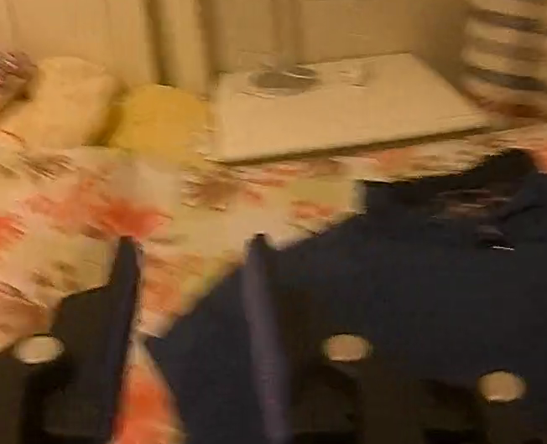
So how far away from us is the surface at (95, 160) in this picture? Use a full sentence.
The camera is separated from the surface at (95, 160) by 538 mm.
Please compute the straight-line distance between the surface at (185, 390) and the surface at (27, 54). Use a full sentence.
The direct distance between the surface at (185, 390) and the surface at (27, 54) works out to 1062 mm.
Camera distance of the surface at (185, 390)? Use a full sentence.
Along the camera's viewing axis, the surface at (185, 390) is 319 mm out.
Determine whether the surface at (408, 90) is located at a distance greater than 1700 mm from the camera. (yes/no)
no
